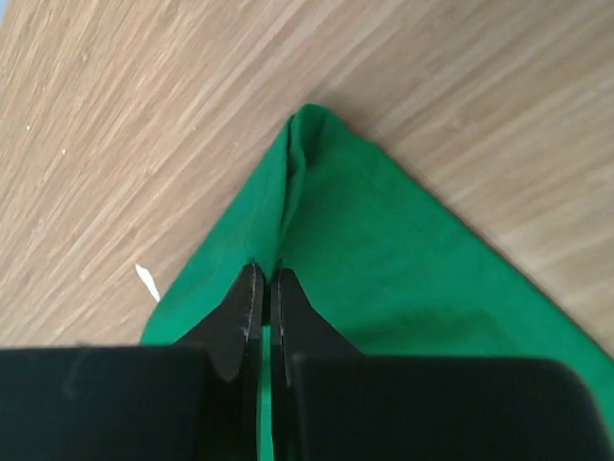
> Going by depth from the camera, is the spot at (113, 184) the nearer one relative to the spot at (267, 271)? Return a boolean.
false
> For this image, determine the depth of the spot at (411, 231).
About 20.1 centimeters.
> Check which of the spot at (244, 327) and the spot at (607, 71) is farther from the camera.
That's the spot at (607, 71).
> What's the distance from my viewpoint to the spot at (519, 45)?
Depth: 16.1 centimeters.
> So how far away from us is the spot at (333, 261) in this picture?
22.3 centimeters from the camera.
